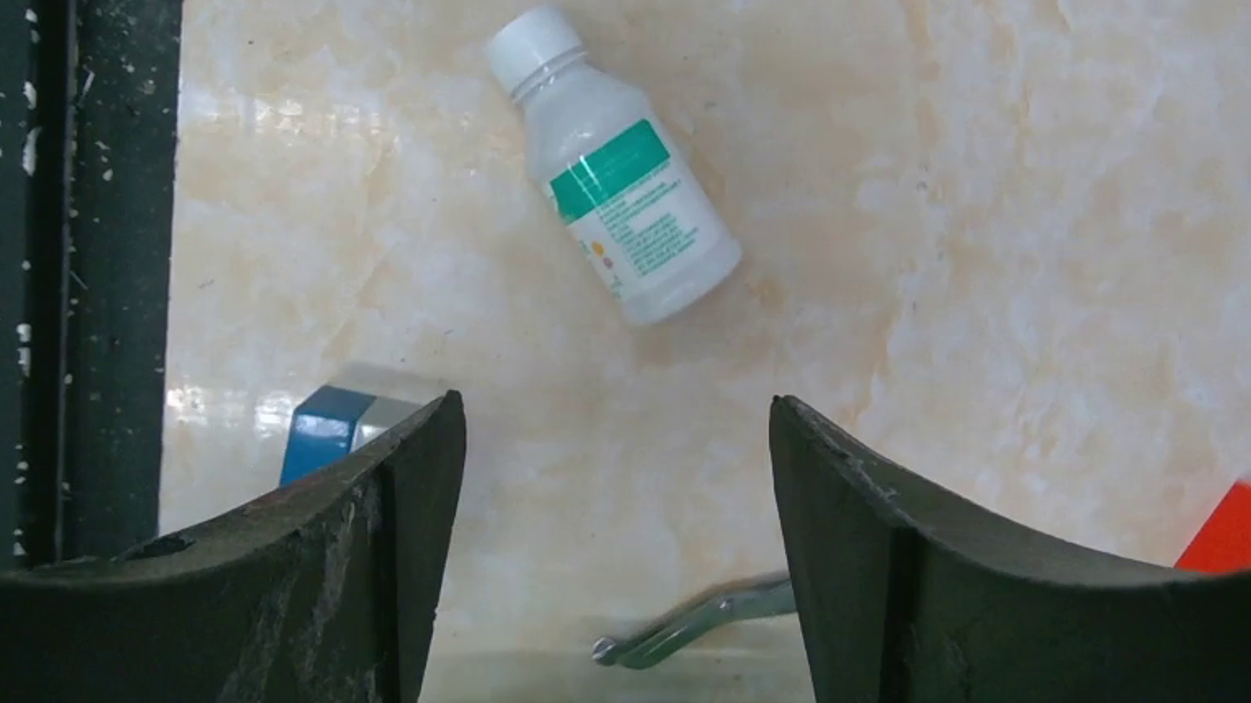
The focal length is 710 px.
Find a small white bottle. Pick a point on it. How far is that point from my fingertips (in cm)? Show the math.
Where the fingertips would meet: at (616, 412), depth ~ 14.9 cm
Small white bottle: at (607, 169), depth ~ 20.9 cm
Ahead = object depth - fingertip depth = 20.9 - 14.9 = 6.0 cm
Right of the fingertips ~ -0.4 cm
Down from the fingertips ~ -6.3 cm
Straight-line distance = sqrt(ahead**2 + right**2 + down**2) = sqrt(6.0**2 + (-0.4)**2 + (-6.3)**2) = 8.7 cm
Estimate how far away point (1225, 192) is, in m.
0.29
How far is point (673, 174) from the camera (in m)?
0.21
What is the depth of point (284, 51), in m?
0.23
